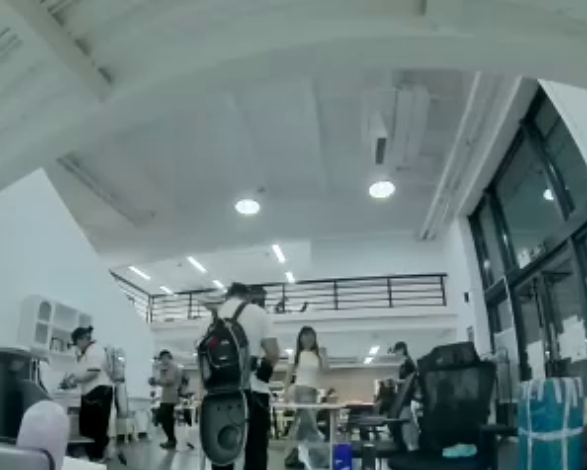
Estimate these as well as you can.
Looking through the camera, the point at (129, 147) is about 5.21m away.
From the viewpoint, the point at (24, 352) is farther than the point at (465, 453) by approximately 0.35m.
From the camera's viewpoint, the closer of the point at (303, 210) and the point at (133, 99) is the point at (133, 99).
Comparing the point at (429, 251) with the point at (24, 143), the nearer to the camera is the point at (24, 143).
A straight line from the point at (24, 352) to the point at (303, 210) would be 6.02m long.
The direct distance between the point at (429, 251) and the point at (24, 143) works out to 7.22m.
